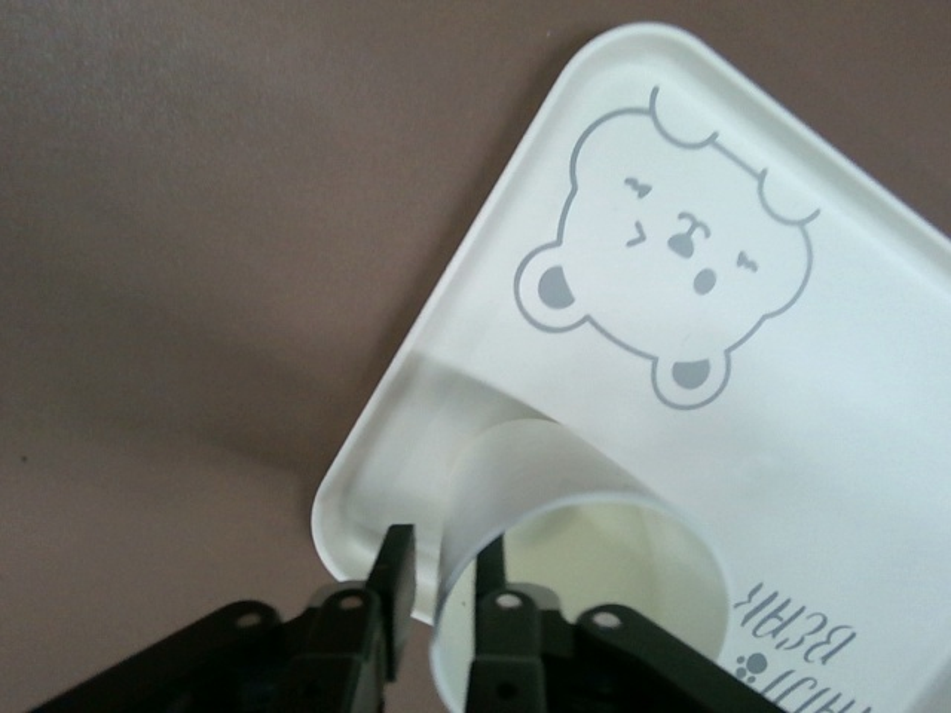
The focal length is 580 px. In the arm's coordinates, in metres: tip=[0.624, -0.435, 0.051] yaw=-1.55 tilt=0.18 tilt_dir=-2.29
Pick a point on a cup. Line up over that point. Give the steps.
Cup: at (595, 559)
Spot straight below the gripper: (444, 580)
Error right in the picture ≈ 0.055 m
Error up in the picture ≈ -0.016 m (measured in the arm's xy plane; from this camera angle, the point appears above the landing spot)
Picture right, in the arm's axes = (cos(yaw), sin(yaw)) = (cos(-1.55), sin(-1.55)) = (0.021, -1.000)
Picture up, in the arm's axes = (-sin(yaw), cos(yaw)) = (1.000, 0.021)
Move = error right × picture right + error up × picture up = 0.055 × (0.021, -1.000) + (-0.016) × (1.000, 0.021) = (-0.015, -0.055) m
Target = tip + move = (0.624, -0.435) + (-0.015, -0.055) = (0.609, -0.490) m
Distance to move = √((-0.015)² + (-0.055)²) = 0.057 m
Lined up before moving (within 0.02 m)? 0.057 ≥ 0.02, so no
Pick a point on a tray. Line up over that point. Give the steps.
Tray: at (832, 444)
Spot straight below the gripper: (444, 580)
Error right in the picture ≈ 0.161 m
Error up in the picture ≈ 0.011 m
Picture right, in the arm's axes = (cos(yaw), sin(yaw)) = (cos(-1.55), sin(-1.55)) = (0.021, -1.000)
Picture up, in the arm's axes = (-sin(yaw), cos(yaw)) = (1.000, 0.021)
Move = error right × picture right + error up × picture up = 0.161 × (0.021, -1.000) + 0.011 × (1.000, 0.021) = (0.014, -0.161) m
Target = tip + move = (0.624, -0.435) + (0.014, -0.161) = (0.638, -0.596) m
Distance to move = √(0.014² + (-0.161)²) = 0.162 m
Lined up before moving (within 0.02 m)? 0.162 ≥ 0.02, so no
